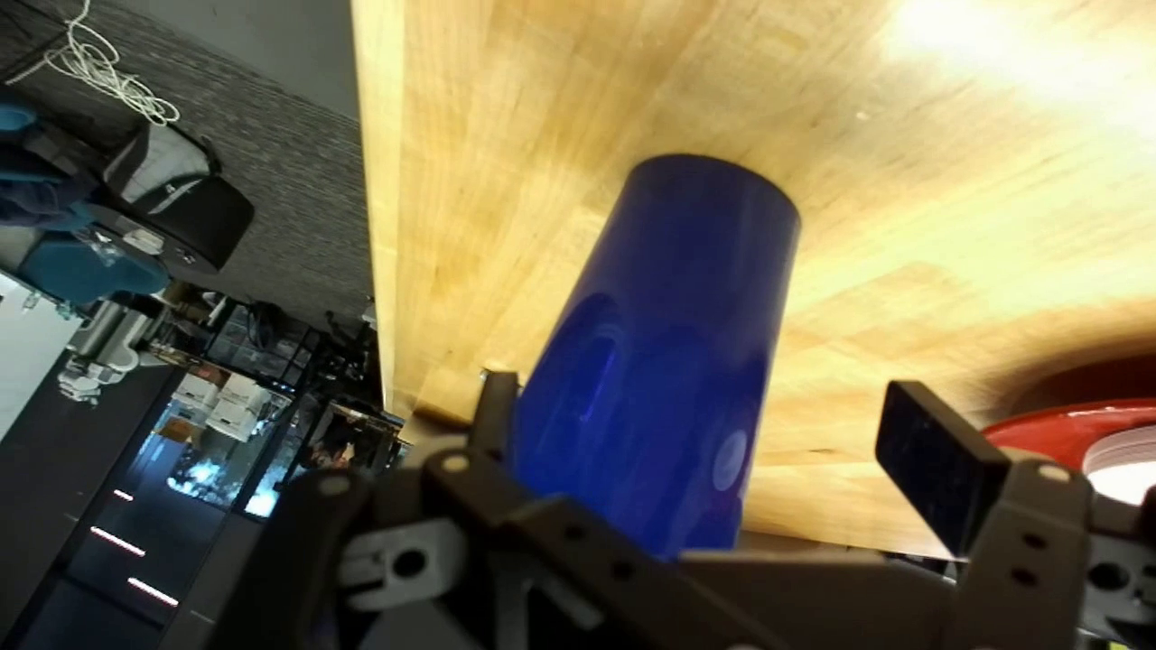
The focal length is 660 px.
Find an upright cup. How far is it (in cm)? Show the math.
Position in the image: (668, 360)
Edges: (554, 331), (767, 374)
Apparent span = sqrt((767 - 554)**2 + (374 - 331)**2) = 217 px
Physical span ~ 6.5 cm
Distance from the camera = focal length * physical span / apparent span = 660 * 6.5 / 217 = 19.8 cm
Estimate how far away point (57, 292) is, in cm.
432.9
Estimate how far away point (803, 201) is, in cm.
21.5
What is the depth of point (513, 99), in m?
0.223
